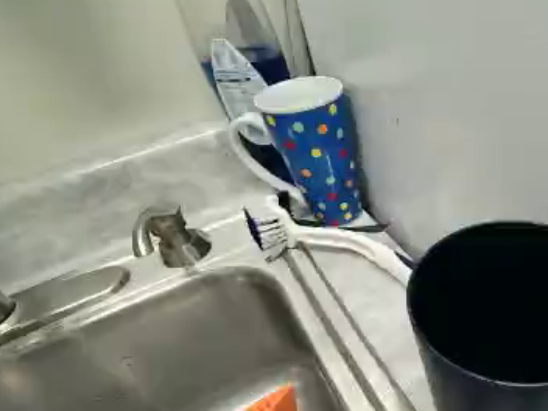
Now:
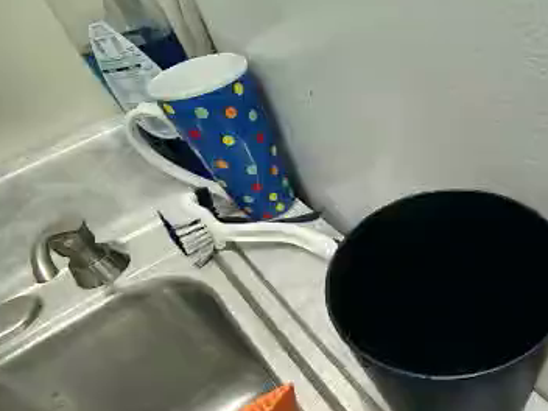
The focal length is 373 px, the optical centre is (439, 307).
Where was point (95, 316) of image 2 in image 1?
[173, 293]
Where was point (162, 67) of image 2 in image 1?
[268, 83]
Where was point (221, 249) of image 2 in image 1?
[292, 248]
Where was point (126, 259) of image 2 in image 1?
[208, 246]
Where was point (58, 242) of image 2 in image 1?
[155, 222]
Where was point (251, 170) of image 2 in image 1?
[329, 180]
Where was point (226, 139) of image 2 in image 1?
[314, 151]
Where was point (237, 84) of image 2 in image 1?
[332, 105]
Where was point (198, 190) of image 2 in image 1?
[280, 193]
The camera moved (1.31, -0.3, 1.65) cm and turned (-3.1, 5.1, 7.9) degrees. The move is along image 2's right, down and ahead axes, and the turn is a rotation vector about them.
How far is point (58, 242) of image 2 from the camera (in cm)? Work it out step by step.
In image 1: (155, 222)
Lens distortion: too large to triangulate
Estimated depth ~ 34.2 cm
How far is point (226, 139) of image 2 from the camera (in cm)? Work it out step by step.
In image 1: (314, 151)
Lens distortion: small
Corrected for the turn = (314, 151) rotated by (3.1, -5.1, -7.9) degrees = (249, 143)
Parallax in x = 249 - 226 = 23 px
Pixels from centre = 249 - 439 = -190 px
Depth = (focal length * move right - pixels from centre * move ahead) / parallax = (373 * 1.31 - (-190) * 1.65) / 23 = (488.63 - (-313.5)) / 23 = 802.13 / 23 = 34.9 cm
